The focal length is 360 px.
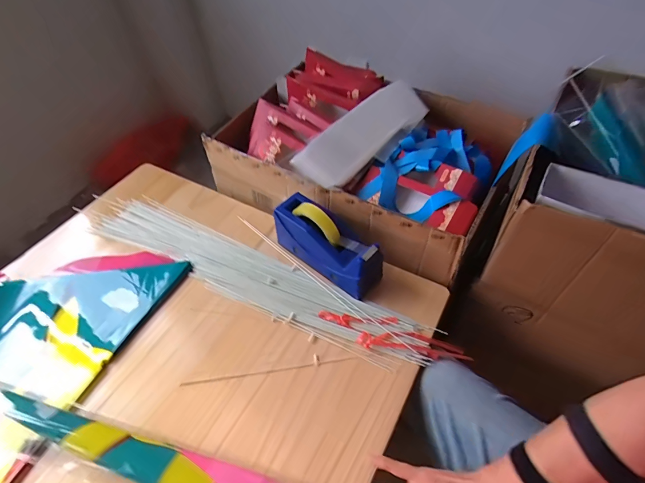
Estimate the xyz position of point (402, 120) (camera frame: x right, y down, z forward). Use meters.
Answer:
(0.180, -0.272, 0.808)

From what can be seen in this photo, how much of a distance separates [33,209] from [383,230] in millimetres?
1485

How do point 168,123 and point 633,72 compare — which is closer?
point 633,72

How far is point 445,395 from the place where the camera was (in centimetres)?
50.9

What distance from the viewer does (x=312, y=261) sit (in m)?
0.64

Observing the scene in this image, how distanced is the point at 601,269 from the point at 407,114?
0.48 metres

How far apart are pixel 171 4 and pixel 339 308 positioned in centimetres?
186.7

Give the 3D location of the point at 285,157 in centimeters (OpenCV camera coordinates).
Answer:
(-7.5, -17.1, 73.3)

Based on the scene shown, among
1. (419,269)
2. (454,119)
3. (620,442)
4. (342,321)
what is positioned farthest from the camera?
(454,119)

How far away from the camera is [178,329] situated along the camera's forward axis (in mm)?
602

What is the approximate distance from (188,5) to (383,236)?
5.635 ft

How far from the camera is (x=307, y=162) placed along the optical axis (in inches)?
26.44

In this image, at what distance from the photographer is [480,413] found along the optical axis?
1.596 feet

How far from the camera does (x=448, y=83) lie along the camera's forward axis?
719 mm

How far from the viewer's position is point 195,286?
65.2cm

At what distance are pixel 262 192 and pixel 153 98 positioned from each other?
3.792 feet

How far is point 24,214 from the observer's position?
1.42 metres

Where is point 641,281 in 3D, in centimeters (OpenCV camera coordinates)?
(42.6, 5.4, 48.2)

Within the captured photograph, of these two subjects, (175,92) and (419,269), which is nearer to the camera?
(419,269)

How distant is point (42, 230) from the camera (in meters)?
1.47

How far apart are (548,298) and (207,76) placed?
1814mm

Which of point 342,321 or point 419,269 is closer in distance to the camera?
point 342,321

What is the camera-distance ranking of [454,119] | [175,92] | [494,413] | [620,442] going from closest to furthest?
[620,442], [494,413], [454,119], [175,92]
